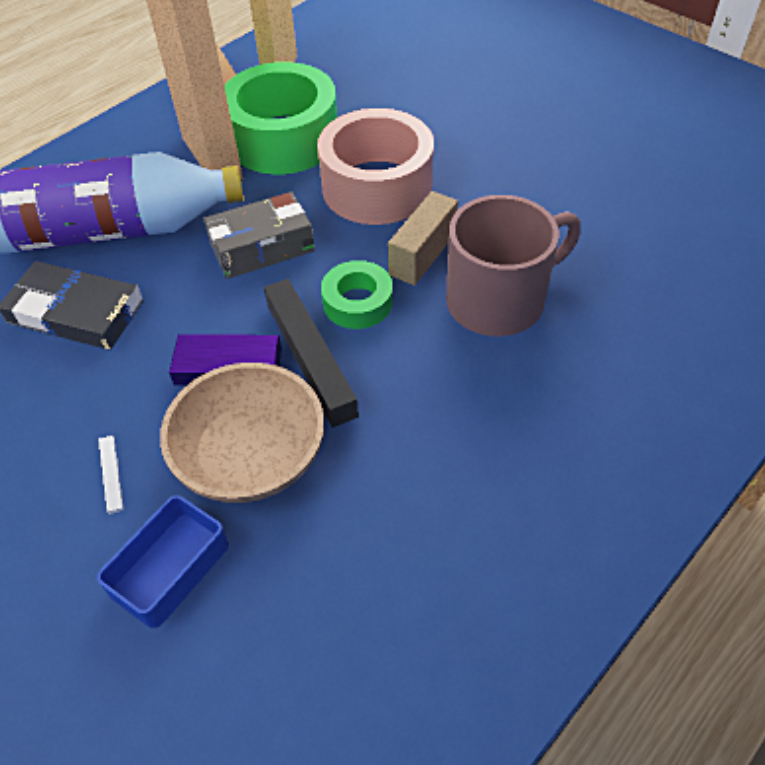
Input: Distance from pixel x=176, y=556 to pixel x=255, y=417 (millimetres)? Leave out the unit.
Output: 117
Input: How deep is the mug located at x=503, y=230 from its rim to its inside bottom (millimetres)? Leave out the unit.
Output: 68
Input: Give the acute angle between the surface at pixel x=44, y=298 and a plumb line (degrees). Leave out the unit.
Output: 90
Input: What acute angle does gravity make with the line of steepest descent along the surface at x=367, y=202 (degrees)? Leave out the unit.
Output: 0
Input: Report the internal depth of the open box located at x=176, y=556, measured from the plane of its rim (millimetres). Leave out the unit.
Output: 23
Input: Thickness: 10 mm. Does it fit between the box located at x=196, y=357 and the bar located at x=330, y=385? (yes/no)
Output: No.
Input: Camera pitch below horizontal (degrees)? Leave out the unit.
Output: 52
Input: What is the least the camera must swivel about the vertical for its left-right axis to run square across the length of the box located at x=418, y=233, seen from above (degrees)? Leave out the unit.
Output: 33
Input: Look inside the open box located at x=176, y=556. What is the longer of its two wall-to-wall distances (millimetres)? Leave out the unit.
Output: 69
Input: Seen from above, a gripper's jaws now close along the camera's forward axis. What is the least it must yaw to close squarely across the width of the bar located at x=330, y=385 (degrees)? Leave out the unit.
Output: 65
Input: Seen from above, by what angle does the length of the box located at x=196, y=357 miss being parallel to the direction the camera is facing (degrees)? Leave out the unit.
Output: 86
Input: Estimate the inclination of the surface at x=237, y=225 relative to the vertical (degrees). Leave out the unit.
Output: 90
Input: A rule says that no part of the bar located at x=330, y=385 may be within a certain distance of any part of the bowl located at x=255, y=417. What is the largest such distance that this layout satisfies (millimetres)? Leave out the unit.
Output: 6
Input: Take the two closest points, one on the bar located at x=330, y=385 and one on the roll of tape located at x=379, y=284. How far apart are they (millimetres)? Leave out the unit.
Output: 18
